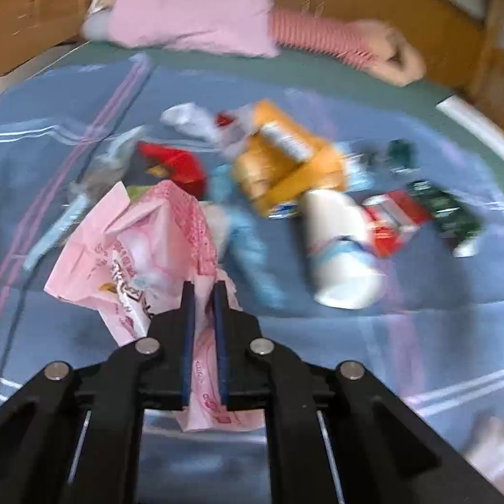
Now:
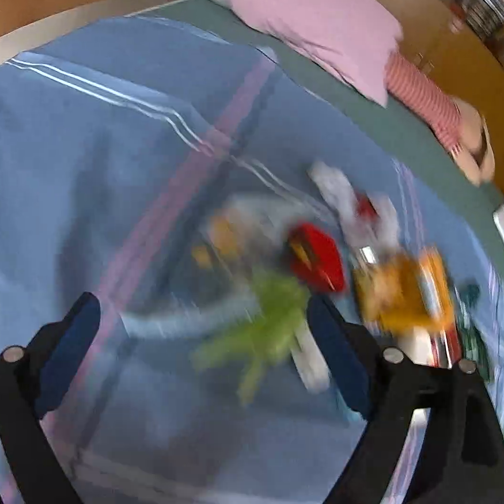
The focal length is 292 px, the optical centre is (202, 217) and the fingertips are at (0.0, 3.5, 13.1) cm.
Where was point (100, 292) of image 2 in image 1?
[8, 252]
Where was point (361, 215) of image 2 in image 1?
[223, 128]
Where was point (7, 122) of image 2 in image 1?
out of view
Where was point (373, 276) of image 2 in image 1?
[241, 165]
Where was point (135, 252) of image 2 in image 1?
[31, 220]
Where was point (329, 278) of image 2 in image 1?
[186, 179]
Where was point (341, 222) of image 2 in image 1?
[211, 143]
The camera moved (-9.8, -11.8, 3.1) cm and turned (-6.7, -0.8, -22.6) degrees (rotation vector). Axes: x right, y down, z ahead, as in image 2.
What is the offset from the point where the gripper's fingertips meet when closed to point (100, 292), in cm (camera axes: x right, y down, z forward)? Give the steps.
In image 1: (8, 252)
Lens distortion: too large to triangulate
Depth ≈ 19.6 cm
Right of the camera ≈ -7.3 cm
Down from the camera ≈ 5.3 cm
Offset = (right, down, depth) - fingertips = (-7.3, 5.3, 19.6) - (0.0, 3.5, 13.1) = (-7.3, 1.8, 6.5) cm
Between the fingers? no
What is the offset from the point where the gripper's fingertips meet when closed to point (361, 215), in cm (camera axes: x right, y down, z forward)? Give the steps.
In image 1: (223, 128)
Lens distortion: noticeable, but triangulation still works here
Without the rotation = (223, 128) rotated by (6.7, 0.8, 22.6) degrees = (269, 106)
Parallax in y = 106 - 215 = -109 px
Pixels from centre = 106 - 217 = -111 px
Depth = (focal length * move down - pixels from centre * move ahead) / parallax = (292 * (-11.8) - (-111) * 3.1) / (-109) = (-3445.6 - (-344.1)) / (-109) = -3101.5 / (-109) = 28.5 cm
Right of the camera ≈ 17.4 cm
Down from the camera ≈ -0.3 cm
Offset = (right, down, depth) - fingertips = (17.4, -0.3, 28.5) - (0.0, 3.5, 13.1) = (17.4, -3.8, 15.4) cm
Between the fingers? no
